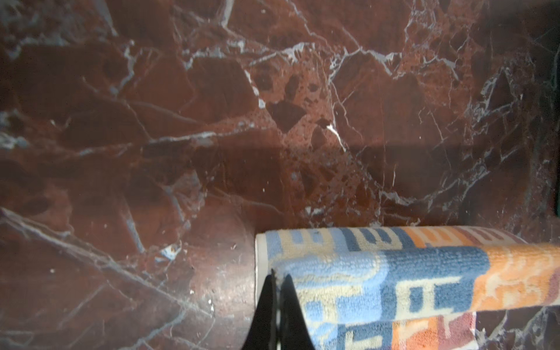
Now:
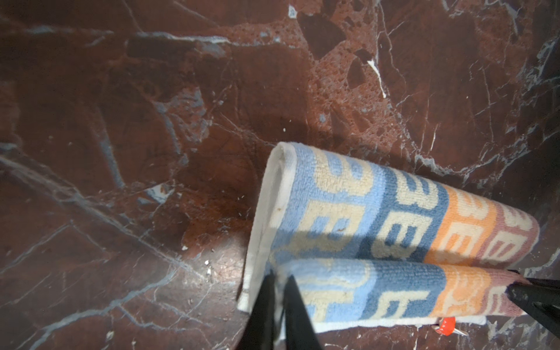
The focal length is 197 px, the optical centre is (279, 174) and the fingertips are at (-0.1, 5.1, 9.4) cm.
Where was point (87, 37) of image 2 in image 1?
[115, 150]
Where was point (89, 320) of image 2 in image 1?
out of view
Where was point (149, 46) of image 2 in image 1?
[157, 148]
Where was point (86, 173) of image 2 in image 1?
[117, 245]
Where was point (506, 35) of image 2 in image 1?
[448, 82]
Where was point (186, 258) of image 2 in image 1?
[193, 300]
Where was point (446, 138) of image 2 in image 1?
[405, 173]
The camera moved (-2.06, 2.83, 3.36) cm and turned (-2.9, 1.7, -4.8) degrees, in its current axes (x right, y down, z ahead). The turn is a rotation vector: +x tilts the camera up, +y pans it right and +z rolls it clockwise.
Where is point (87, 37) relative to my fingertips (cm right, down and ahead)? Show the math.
In image 1: (115, 150)
Lens distortion: small
Without the rotation = (115, 150) rotated by (2.9, -1.7, 4.8) degrees = (106, 125)
Shift in y = 125 - 37 = 88 px
Pixels from centre = 125 - 174 = -49 px
Depth = (focal length * move down - pixels from centre * move ahead) / shift = (197 * 2.83 - (-49) * 3.36) / 88 = (557.51 - (-164.64)) / 88 = 722.15 / 88 = 8.2 cm
Right of the camera: about -8.0 cm
Down from the camera: about -5.4 cm
Offset = (right, down, depth) - fingertips = (-8.0, -5.4, 8.2) - (-0.1, 5.1, 9.4) = (-7.9, -10.5, -1.2) cm
Between the fingers? no
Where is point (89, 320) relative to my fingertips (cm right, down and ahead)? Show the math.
In image 1: out of view, so can't triangulate
Depth by eye: about 10.5 cm
Right of the camera: about -10.2 cm
Down from the camera: about 7.3 cm
Offset = (right, down, depth) - fingertips = (-10.2, 7.3, 10.5) - (-0.1, 5.1, 9.4) = (-10.1, 2.2, 1.1) cm
Between the fingers? no
